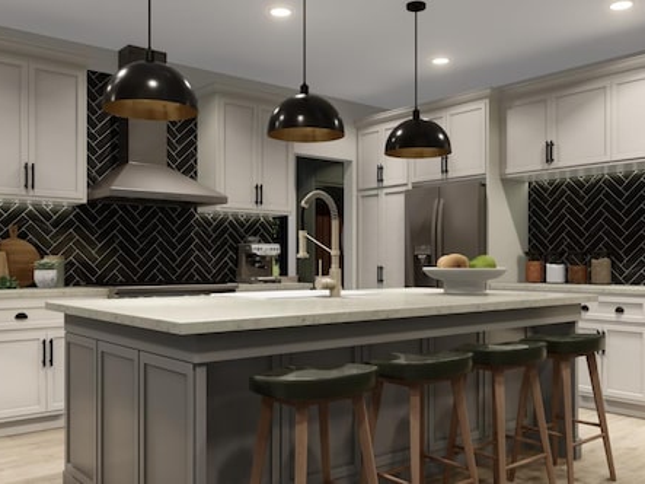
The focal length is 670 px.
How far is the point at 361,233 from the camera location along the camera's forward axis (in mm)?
7214

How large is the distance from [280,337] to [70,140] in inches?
122

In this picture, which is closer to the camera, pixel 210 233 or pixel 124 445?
pixel 124 445

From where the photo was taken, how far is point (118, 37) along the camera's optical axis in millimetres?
5387

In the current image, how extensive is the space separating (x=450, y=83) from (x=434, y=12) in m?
2.04

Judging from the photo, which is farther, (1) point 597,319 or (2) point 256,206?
(2) point 256,206

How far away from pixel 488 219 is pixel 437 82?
1.71 meters

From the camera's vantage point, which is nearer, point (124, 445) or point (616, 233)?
point (124, 445)

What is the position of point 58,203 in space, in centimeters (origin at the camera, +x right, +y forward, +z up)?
(-196, 505, 29)

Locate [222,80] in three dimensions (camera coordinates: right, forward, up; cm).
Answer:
(-93, 629, 150)

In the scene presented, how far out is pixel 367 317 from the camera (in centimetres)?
268

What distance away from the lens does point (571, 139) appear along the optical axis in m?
5.29

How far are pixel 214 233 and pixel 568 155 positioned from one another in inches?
123

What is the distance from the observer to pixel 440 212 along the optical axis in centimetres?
603

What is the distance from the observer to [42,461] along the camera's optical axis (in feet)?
12.5

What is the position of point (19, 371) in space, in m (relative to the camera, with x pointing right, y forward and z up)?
(-1.98, 4.44, -0.84)

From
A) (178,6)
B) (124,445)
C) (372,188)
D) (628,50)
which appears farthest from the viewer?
(372,188)

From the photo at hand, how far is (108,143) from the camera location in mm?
5470

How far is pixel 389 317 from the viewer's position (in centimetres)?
277

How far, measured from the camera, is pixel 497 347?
310 cm

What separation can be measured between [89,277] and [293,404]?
356 centimetres

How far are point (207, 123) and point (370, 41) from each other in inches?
63.1

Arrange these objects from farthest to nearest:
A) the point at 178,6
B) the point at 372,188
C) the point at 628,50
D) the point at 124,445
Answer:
the point at 372,188 > the point at 628,50 > the point at 178,6 > the point at 124,445
